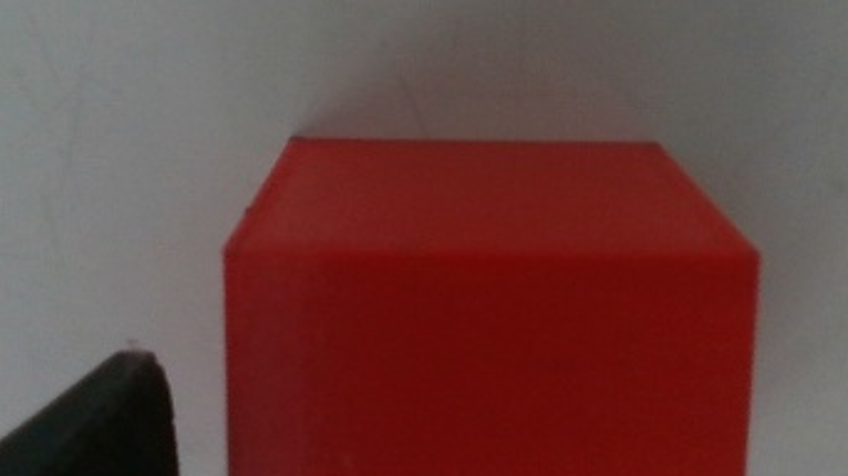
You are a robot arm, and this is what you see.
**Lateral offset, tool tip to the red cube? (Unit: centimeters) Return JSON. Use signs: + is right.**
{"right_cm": -0.3}

